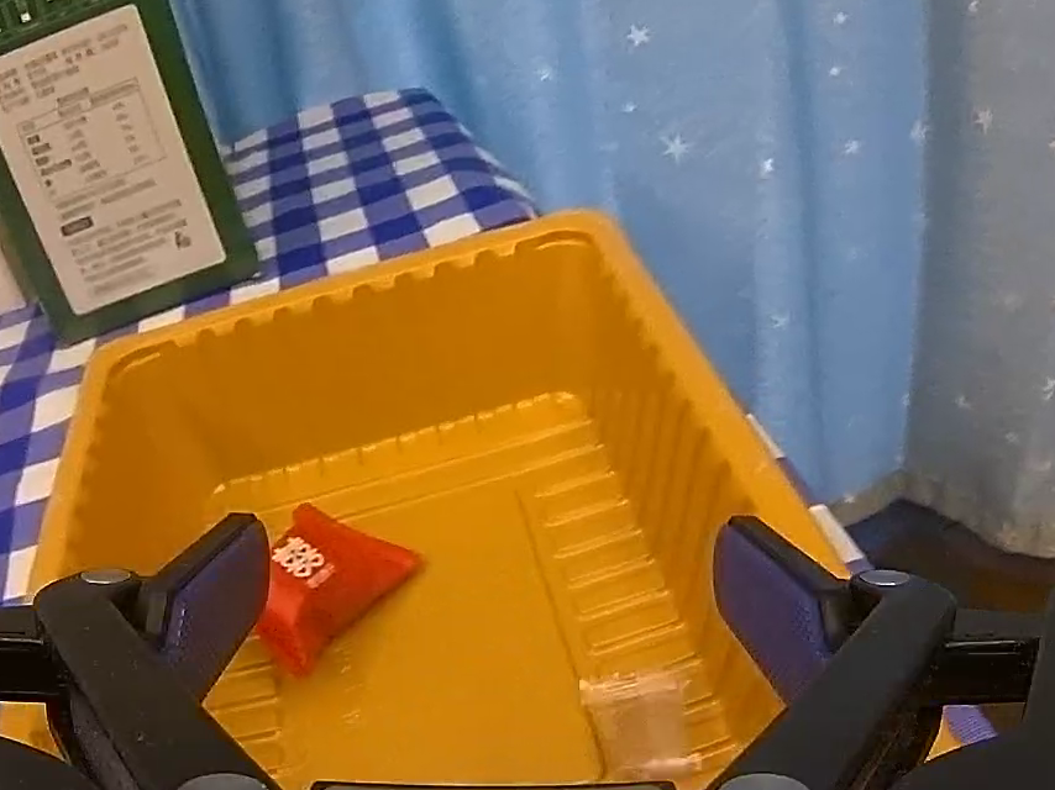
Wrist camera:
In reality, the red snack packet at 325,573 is 3.5 cm wide.
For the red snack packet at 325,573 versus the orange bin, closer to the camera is the red snack packet.
